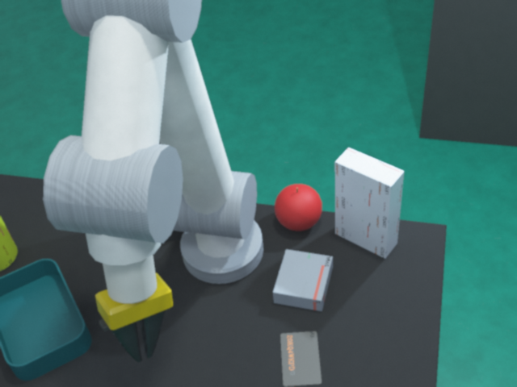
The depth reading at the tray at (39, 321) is 1.082 metres.
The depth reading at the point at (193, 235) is 1.135 metres.
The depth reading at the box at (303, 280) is 1.063 metres.
